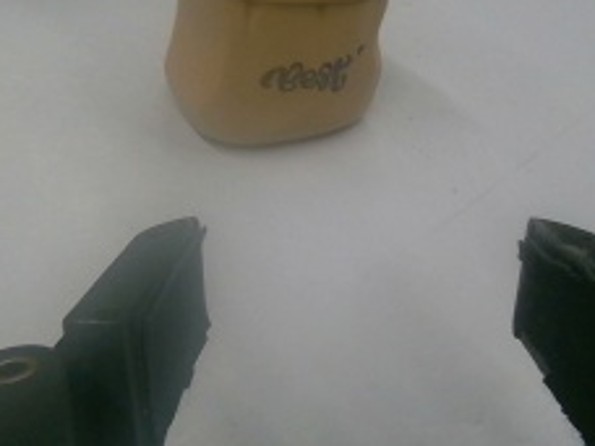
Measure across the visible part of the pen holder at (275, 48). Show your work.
Real span ≈ 7.5 cm
Edge pixels: (173, 37), (377, 37)
Span in pixels = 377 - 173 = 204 px
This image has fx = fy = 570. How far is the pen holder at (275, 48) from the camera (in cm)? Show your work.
Depth = focal length · real span / span in pixels = 570 · 7.5 / 204 = 21.0 cm
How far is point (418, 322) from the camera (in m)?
0.177
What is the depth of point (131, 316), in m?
0.071
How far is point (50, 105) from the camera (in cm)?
22.6
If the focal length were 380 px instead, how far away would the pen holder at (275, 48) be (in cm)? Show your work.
Depth = focal length · real span / span in pixels = 380 · 7.5 / 204 = 14.0 cm
